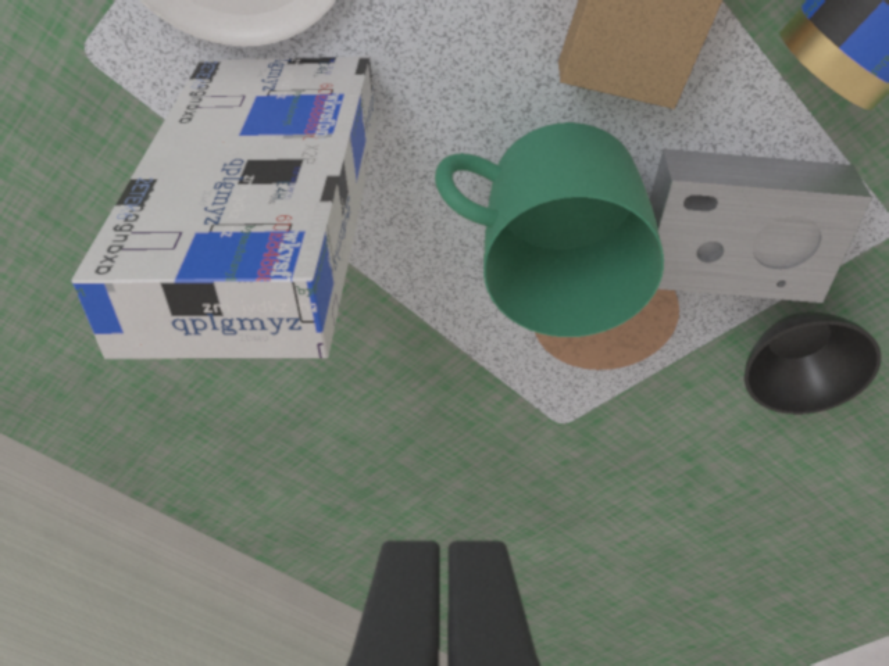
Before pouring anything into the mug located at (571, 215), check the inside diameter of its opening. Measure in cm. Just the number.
9.3
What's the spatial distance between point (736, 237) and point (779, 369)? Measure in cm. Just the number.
13.9
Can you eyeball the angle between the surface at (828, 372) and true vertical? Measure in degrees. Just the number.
36
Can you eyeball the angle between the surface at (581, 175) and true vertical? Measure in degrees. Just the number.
1
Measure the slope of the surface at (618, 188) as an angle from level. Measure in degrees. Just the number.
89
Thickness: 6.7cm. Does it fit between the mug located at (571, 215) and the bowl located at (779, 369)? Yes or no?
Yes
